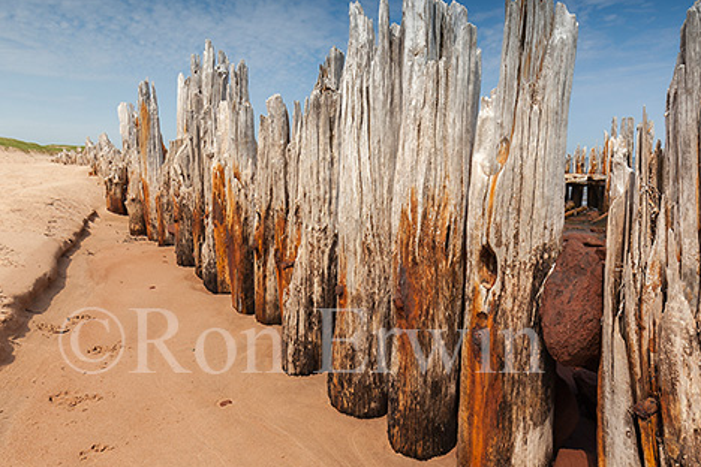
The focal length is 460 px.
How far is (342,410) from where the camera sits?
348 cm

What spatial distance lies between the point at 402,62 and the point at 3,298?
425cm

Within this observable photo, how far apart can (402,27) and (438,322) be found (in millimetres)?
1949

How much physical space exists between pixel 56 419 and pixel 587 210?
17859 mm

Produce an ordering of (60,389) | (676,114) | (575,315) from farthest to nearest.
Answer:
(60,389), (575,315), (676,114)

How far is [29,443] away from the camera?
3142mm

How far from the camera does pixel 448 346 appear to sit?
2.72 m

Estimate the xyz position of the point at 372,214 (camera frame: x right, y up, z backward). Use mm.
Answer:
(161, 136, -3232)

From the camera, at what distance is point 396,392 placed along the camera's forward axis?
292 cm

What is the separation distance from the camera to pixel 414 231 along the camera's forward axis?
275cm

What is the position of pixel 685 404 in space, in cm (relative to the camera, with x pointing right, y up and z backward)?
(126, -64, -167)

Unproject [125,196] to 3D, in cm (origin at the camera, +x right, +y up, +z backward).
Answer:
(-514, 86, -1095)

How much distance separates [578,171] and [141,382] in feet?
57.3

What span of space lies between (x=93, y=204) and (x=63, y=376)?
26.3 feet

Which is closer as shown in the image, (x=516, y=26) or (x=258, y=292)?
(x=516, y=26)

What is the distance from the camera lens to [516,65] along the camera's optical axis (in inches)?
85.5

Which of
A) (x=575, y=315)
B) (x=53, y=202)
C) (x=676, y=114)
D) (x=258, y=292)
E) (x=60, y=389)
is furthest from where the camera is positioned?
(x=53, y=202)

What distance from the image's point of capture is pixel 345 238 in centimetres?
340

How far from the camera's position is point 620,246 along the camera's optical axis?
6.20 feet

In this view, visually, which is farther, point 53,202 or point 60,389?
point 53,202

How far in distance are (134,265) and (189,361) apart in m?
3.21

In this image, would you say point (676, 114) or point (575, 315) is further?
point (575, 315)

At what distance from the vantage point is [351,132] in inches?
132
